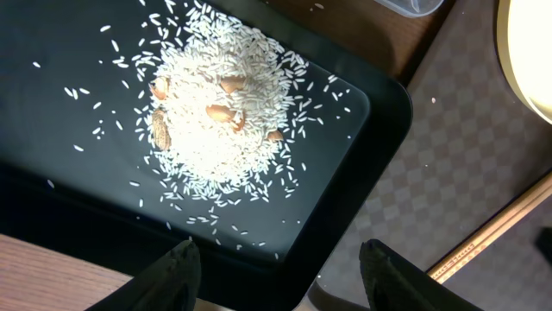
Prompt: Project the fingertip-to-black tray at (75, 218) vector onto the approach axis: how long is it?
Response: 8.4 cm

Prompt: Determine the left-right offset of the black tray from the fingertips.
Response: left 14.2 cm

